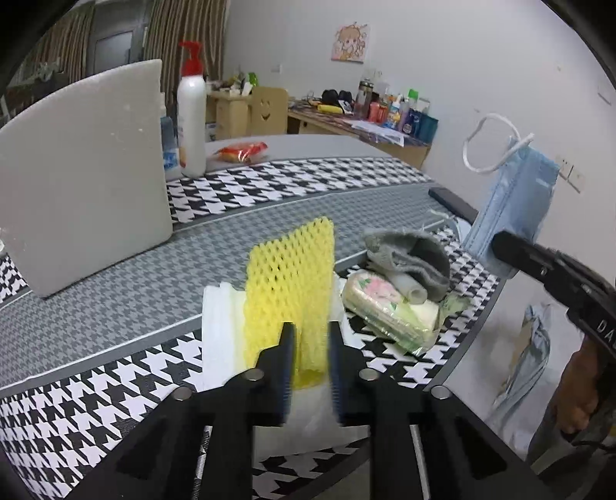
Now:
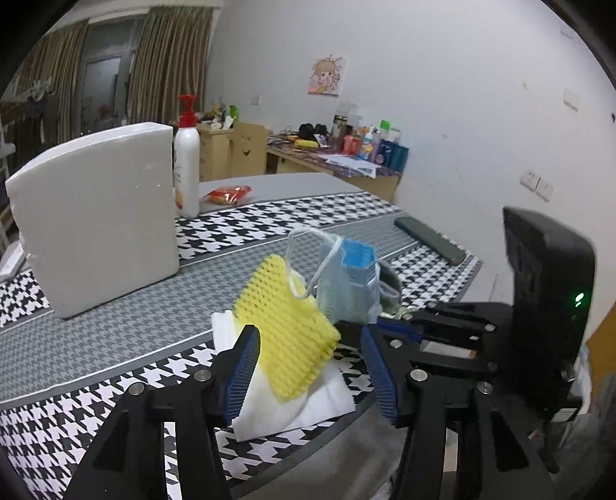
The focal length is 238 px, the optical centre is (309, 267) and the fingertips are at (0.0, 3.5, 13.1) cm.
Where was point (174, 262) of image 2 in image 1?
[166, 228]
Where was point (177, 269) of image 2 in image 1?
[170, 235]
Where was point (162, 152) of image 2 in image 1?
[143, 89]
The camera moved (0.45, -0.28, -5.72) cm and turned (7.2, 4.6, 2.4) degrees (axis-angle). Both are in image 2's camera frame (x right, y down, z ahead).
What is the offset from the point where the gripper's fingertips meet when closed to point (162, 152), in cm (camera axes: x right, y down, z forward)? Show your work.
Match in image 1: (143, 89)
Lens distortion: too large to triangulate
Depth by eye ≈ 15.7 cm
Right of the camera ≈ -12.6 cm
Down from the camera ≈ -9.9 cm
From the fingertips = (right, down, depth) − fingertips = (-12.6, -9.9, 15.7) − (0.0, 3.5, 13.1) = (-12.6, -13.4, 2.6) cm
Would closing now pinch that exact spot? no
